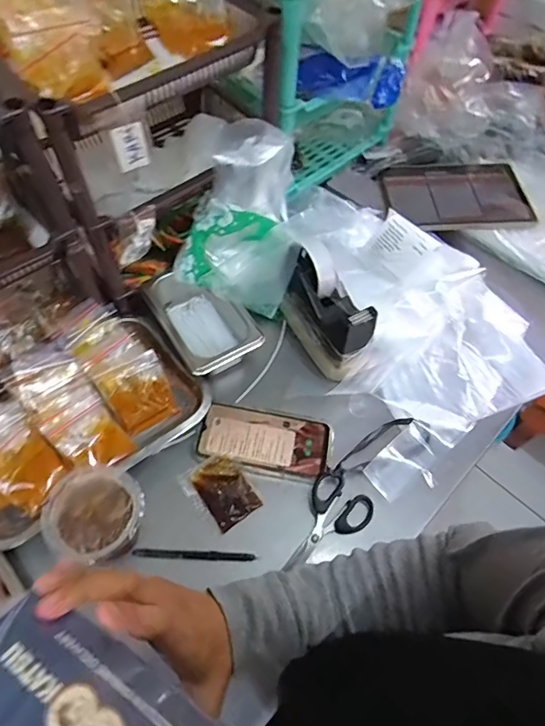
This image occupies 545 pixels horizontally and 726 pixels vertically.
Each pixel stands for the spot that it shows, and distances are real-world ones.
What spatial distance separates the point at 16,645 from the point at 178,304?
1.662 feet

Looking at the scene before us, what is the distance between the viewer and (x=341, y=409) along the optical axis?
0.623 m

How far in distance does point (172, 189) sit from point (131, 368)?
0.234m

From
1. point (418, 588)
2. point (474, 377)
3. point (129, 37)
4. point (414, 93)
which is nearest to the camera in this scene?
point (418, 588)

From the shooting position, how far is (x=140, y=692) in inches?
8.85

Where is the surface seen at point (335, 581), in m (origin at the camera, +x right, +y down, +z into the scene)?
(0.049, 0.172, 0.373)

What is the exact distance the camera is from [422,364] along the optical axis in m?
0.653

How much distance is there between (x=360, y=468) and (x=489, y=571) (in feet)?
0.786

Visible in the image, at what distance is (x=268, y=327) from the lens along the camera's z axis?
69.6 cm

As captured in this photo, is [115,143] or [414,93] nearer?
[115,143]

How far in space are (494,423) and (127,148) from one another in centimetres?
53.9

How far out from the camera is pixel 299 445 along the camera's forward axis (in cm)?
59.0

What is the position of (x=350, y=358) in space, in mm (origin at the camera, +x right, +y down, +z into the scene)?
(98, -5, 604)

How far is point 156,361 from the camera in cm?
61.7

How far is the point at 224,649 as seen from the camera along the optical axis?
1.066 ft

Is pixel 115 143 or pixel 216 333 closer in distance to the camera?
pixel 115 143

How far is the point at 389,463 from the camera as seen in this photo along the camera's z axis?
1.910 feet

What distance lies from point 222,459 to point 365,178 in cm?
55.9

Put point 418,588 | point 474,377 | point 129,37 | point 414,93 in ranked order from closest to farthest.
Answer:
point 418,588
point 129,37
point 474,377
point 414,93

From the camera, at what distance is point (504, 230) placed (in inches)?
30.36

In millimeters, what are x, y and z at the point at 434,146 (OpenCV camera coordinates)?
(295, -395, 868)

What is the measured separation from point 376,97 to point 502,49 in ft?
1.489

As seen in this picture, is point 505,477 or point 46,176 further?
point 505,477
